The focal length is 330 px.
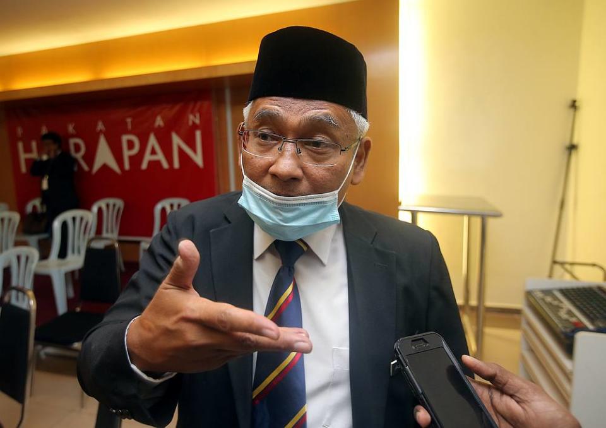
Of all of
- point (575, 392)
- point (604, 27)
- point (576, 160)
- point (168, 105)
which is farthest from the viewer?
point (168, 105)

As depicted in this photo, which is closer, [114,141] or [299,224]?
[299,224]

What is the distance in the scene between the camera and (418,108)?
9.94 feet

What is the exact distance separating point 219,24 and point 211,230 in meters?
3.12

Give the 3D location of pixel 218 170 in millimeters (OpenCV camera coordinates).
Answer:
(-930, -481, 3572)

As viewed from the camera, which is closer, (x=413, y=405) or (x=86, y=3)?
(x=413, y=405)

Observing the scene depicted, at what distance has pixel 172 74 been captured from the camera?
10.0ft

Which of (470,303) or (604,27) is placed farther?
(470,303)

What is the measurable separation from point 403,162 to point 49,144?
12.7ft

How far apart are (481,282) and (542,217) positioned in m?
1.27

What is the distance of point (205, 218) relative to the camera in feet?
2.86

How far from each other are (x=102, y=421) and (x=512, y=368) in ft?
8.14

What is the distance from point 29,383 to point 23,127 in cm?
412

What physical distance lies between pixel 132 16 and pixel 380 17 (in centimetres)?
236

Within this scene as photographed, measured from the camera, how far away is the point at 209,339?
459 millimetres

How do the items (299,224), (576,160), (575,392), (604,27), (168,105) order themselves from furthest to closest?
1. (168,105)
2. (576,160)
3. (604,27)
4. (575,392)
5. (299,224)

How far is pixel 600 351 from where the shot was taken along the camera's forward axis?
1043 mm

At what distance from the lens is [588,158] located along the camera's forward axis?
2.54m

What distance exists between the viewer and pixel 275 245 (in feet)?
2.67

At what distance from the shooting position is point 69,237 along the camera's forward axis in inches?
121

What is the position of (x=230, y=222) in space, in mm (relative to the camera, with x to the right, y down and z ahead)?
(-193, 23, 863)

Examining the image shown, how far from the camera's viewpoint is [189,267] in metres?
0.47

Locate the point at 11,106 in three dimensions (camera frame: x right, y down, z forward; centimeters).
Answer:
(-367, -135, 409)
